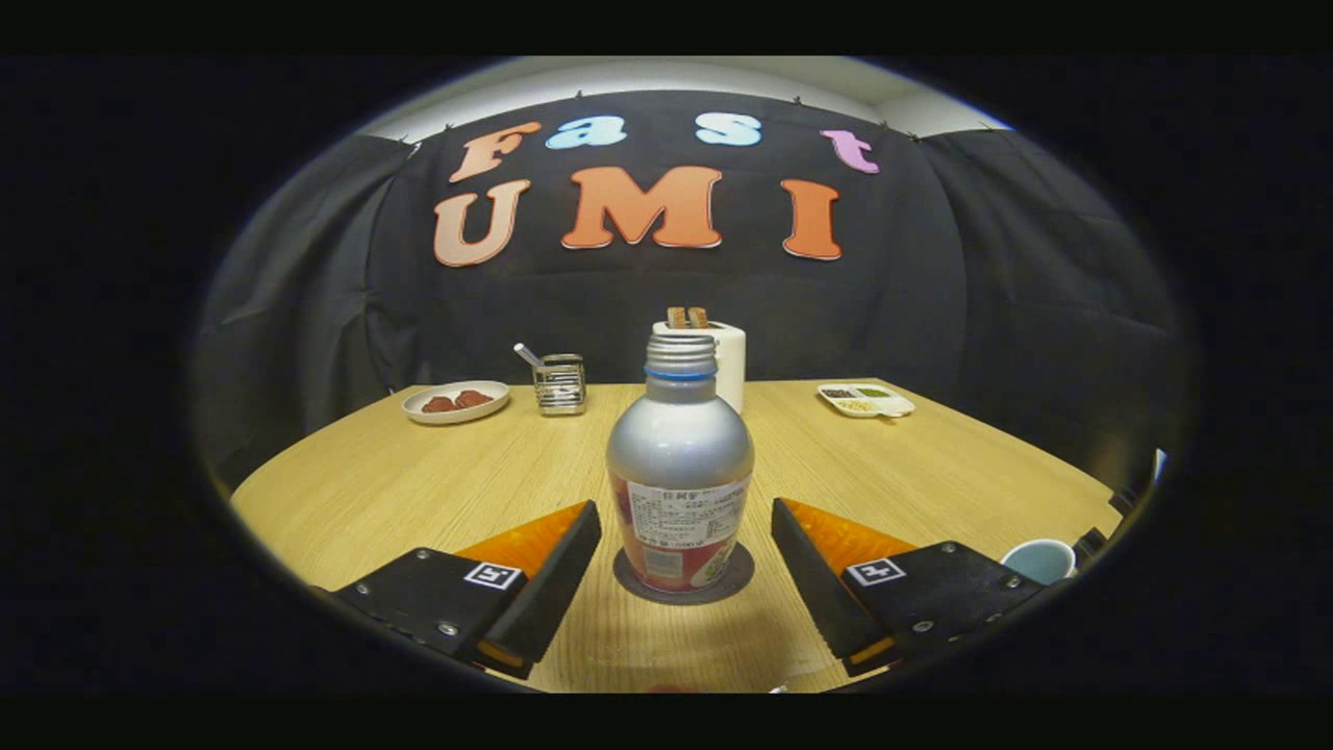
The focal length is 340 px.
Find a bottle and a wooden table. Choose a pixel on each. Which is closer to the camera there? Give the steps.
Bottle: pixel (679, 464), depth ≈ 14.0 cm
Wooden table: pixel (418, 480), depth ≈ 29.4 cm
Depths: 14.0 < 29.4
Closer: bottle
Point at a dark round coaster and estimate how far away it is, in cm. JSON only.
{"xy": [729, 585], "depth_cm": 19.3}
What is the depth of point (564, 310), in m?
0.79
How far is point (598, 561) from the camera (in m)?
0.22
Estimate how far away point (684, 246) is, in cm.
74.3
